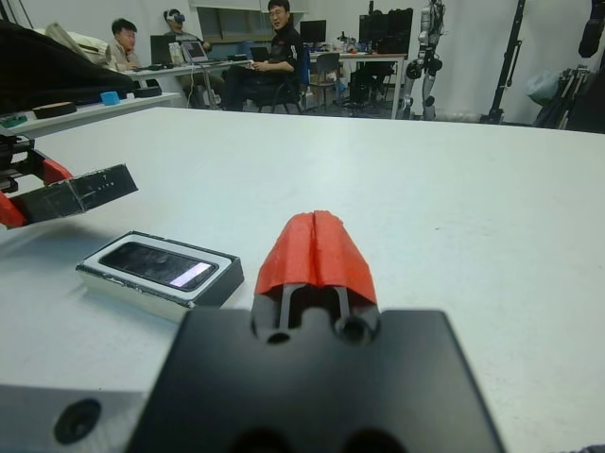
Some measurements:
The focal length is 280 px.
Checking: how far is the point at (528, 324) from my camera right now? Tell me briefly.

The depth of the point at (528, 324) is 166 mm.

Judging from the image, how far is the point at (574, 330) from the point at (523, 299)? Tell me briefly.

As the crow flies, the point at (574, 330) to the point at (523, 299) is 30 mm.

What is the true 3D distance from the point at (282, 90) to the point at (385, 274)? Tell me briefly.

Measured in 3D, the distance from the point at (282, 90) to the point at (385, 274) is 2630 mm.

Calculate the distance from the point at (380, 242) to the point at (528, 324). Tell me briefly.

Taking depth into account, the point at (380, 242) and the point at (528, 324) are 113 mm apart.

